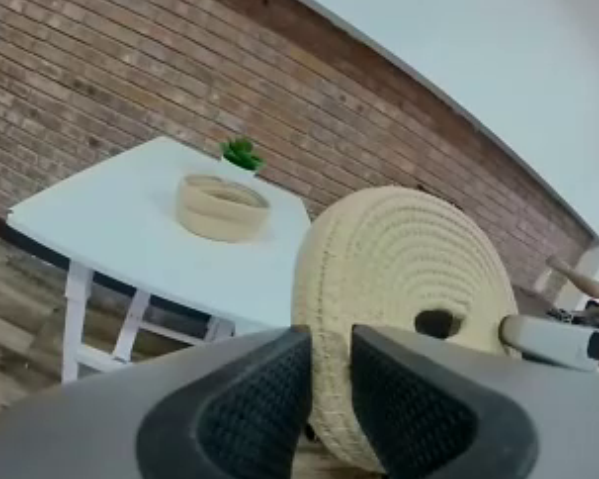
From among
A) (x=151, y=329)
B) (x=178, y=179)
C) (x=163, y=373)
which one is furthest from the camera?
(x=178, y=179)

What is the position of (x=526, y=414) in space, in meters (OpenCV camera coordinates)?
(0.047, 0.040, 0.052)

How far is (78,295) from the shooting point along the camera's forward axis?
0.430 meters

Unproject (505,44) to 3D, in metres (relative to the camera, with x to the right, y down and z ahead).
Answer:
(0.919, -0.836, 0.960)

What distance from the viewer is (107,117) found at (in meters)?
0.982

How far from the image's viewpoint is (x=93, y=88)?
3.019ft

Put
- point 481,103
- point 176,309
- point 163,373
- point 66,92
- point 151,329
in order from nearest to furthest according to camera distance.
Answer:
point 163,373, point 151,329, point 66,92, point 481,103, point 176,309

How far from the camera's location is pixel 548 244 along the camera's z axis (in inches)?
70.90

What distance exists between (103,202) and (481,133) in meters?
1.578

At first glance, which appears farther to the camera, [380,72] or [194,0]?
[380,72]

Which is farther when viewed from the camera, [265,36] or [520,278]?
[520,278]

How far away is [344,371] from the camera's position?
115mm

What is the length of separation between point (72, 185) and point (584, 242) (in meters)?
3.189

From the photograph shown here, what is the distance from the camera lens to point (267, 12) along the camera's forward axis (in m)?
0.904

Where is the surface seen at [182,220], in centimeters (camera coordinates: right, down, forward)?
(-23.1, -3.2, 58.0)

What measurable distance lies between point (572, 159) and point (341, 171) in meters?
1.466

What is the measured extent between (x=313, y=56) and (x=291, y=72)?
0.108 m

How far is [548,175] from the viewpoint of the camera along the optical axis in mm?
1344

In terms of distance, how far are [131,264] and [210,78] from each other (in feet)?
2.780

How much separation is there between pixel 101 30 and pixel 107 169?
68.4 centimetres

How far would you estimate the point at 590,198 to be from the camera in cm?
153.1

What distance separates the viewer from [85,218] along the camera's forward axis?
1.469 feet
